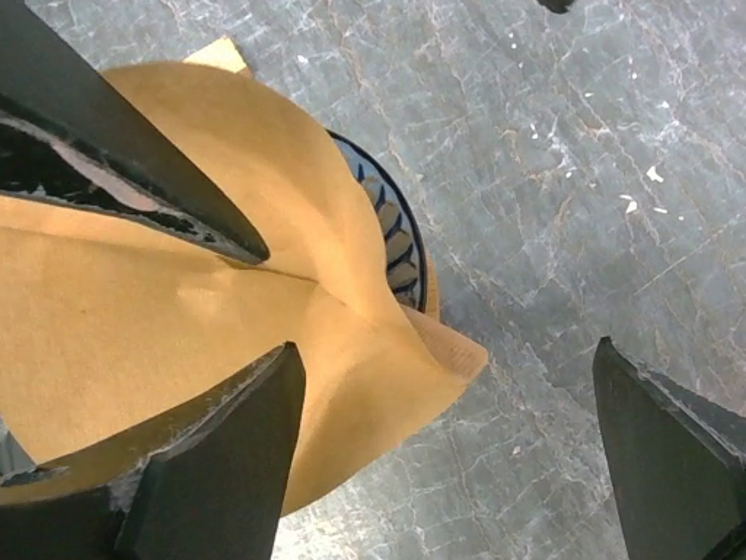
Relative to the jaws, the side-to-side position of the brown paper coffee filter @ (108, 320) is 8 centimetres left.
